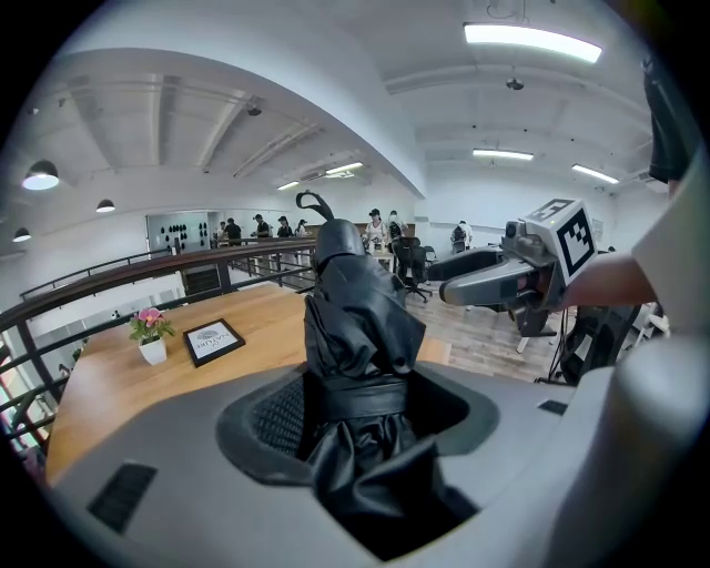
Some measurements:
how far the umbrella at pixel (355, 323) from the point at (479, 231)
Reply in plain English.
A straight line from the umbrella at pixel (355, 323) to the point at (479, 231) would be 483.5 cm long.
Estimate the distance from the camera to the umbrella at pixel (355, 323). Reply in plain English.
The umbrella at pixel (355, 323) appears at a camera distance of 9.1 cm.
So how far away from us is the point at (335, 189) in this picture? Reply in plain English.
The point at (335, 189) appears at a camera distance of 498.1 cm.
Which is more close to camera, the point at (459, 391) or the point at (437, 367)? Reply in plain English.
The point at (459, 391) and the point at (437, 367) differ in depth, and the closer of them is the point at (459, 391).
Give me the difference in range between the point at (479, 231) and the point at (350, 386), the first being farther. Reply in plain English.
Along the optical axis, the point at (479, 231) lies beyond the point at (350, 386) by 346.4 cm.
